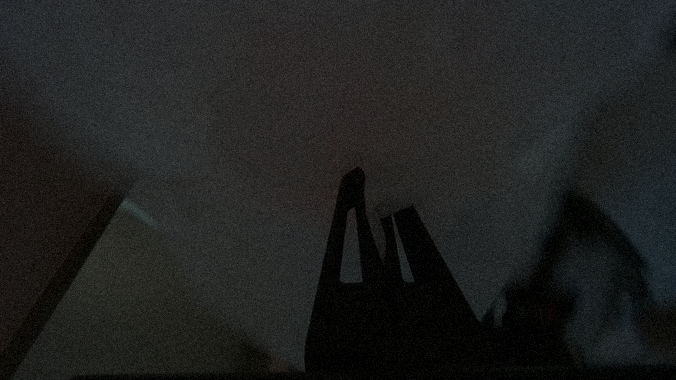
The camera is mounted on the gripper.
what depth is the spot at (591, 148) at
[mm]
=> ~606 millimetres
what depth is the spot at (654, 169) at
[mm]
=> ~624 millimetres
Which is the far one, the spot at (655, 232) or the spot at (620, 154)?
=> the spot at (655, 232)
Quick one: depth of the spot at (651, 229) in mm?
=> ~710 millimetres
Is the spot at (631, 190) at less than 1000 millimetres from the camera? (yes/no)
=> yes
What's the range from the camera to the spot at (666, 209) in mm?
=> ~678 millimetres
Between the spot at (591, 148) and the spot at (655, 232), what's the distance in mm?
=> ~286 millimetres
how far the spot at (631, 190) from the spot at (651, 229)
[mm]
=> ~125 millimetres
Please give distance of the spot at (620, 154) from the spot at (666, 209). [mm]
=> ~188 millimetres
